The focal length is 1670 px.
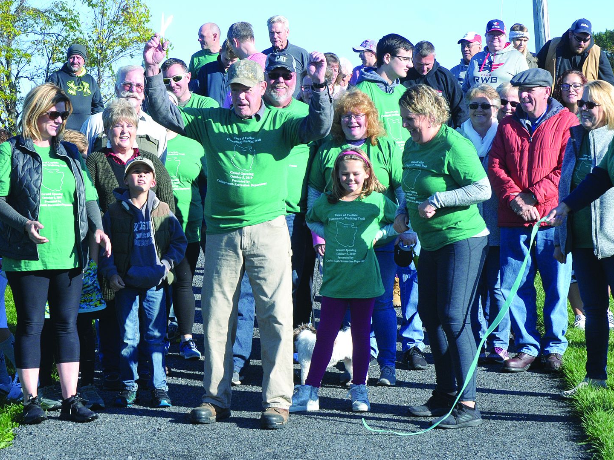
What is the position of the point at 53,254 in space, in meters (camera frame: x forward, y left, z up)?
(10.11, 1.54, -0.15)

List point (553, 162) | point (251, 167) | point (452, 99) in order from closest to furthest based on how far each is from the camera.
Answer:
1. point (251, 167)
2. point (553, 162)
3. point (452, 99)

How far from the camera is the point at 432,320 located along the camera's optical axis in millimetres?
10380

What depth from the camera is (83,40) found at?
202ft

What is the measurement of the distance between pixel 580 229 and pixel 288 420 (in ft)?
7.88

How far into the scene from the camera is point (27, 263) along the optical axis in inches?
395

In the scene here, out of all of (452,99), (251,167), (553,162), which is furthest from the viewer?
(452,99)

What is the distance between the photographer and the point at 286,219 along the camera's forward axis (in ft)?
41.5

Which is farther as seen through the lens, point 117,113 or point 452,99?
point 452,99

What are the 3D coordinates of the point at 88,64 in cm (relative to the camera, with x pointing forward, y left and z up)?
(5906, 774, 587)

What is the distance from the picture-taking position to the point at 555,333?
41.5 feet

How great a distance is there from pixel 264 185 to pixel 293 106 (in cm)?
307

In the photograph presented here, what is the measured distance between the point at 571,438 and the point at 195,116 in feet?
9.68

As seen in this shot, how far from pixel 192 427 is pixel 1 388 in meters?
2.15

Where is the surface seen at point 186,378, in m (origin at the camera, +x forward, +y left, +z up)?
(12.55, 0.91, -1.12)

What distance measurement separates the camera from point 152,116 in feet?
32.5

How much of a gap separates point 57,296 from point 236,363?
2.26 meters

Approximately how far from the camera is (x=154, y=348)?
37.1ft

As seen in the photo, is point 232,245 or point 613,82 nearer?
point 232,245

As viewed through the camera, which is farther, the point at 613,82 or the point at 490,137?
the point at 613,82

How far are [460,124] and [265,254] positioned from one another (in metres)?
6.92

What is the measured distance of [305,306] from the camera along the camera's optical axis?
13.2m

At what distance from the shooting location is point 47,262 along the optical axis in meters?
10.1
